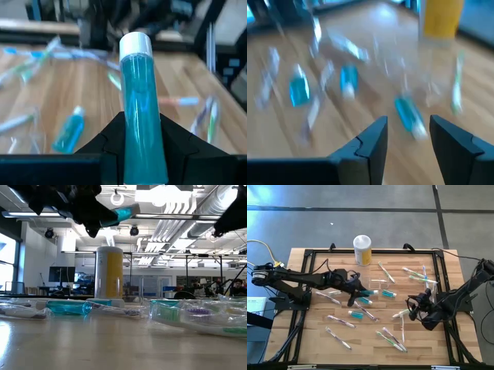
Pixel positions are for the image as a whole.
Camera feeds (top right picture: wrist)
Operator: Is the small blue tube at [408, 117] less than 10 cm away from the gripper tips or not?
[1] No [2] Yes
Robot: [1] No
